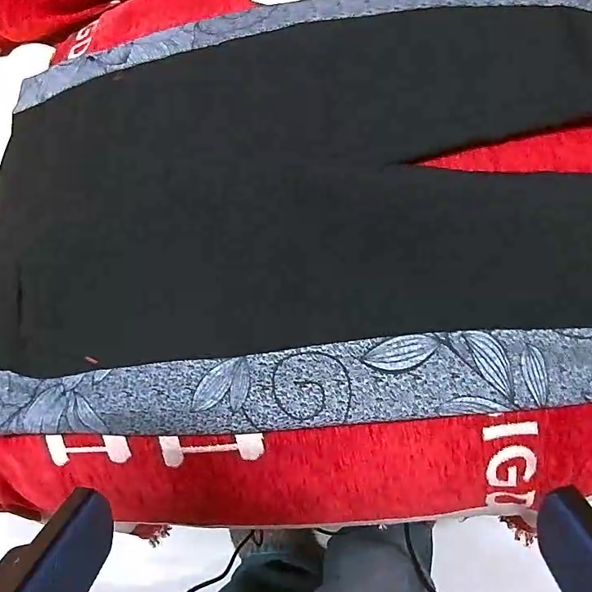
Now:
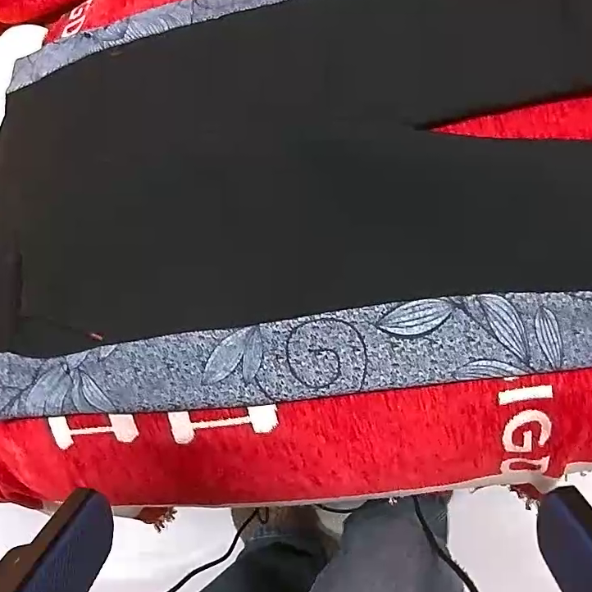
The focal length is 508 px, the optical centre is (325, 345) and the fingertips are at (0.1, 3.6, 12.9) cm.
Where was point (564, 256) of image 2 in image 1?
[554, 293]
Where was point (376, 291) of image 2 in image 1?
[361, 326]
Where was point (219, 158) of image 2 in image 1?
[213, 188]
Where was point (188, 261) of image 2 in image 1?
[181, 290]
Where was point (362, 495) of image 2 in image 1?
[348, 523]
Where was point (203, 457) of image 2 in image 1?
[193, 480]
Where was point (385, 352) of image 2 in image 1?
[369, 386]
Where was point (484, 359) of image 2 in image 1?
[468, 396]
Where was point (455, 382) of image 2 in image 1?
[439, 417]
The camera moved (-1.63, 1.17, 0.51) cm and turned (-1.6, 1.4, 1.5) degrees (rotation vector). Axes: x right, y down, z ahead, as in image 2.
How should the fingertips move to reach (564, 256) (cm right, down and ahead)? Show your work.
Same point in image 1: (554, 293)
Lens distortion: too large to triangulate
Depth by eye ≈ 29.1 cm
Right of the camera ≈ 15.0 cm
Down from the camera ≈ -5.6 cm
From the fingertips = (right, down, depth) - fingertips = (15.0, -5.6, 29.1) - (0.1, 3.6, 12.9) = (14.9, -9.2, 16.2) cm
Between the fingers? no
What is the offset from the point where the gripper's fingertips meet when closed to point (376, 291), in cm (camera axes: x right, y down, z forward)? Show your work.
Same point in image 1: (361, 326)
Lens distortion: small
With the camera's turn undone = (361, 326) rotated by (1.6, -1.4, -1.5) degrees = (348, 311)
Shift in x = 348 - 376 = -28 px
Pixels from centre = 348 - 325 = 23 px
Depth = (focal length × move right - pixels from centre × move ahead) / shift = (508 × (-1.63) - 23 × 0.51) / (-28) = (-828.04 - 11.73) / (-28) = -839.77 / (-28) = 30.0 cm
Right of the camera = (x - centre x) × depth / focal length = (376 - 325) × 30.0 / 508 = 3.0 cm
Down from the camera = (y - centre y) × depth / focal length = (291 - 345) × 30.0 / 508 = -3.2 cm
From the fingertips = (right, down, depth) - fingertips = (3.0, -3.2, 30.0) - (0.1, 3.6, 12.9) = (2.9, -6.8, 17.1) cm
Between the fingers? no
